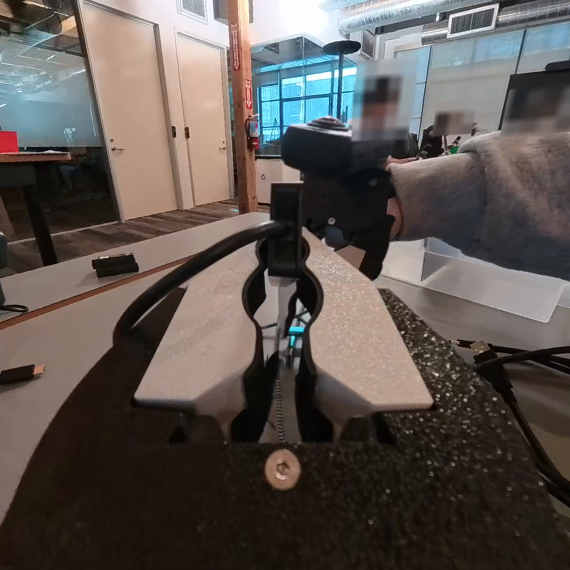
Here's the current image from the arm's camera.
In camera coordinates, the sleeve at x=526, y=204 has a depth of 22.4 centimetres.
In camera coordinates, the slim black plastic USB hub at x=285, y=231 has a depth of 10.7 centimetres.
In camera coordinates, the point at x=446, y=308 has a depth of 35.8 centimetres.
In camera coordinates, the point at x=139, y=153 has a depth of 383.2 centimetres.
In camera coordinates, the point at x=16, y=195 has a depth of 302.3 centimetres.
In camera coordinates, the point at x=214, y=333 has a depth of 8.0 centimetres.
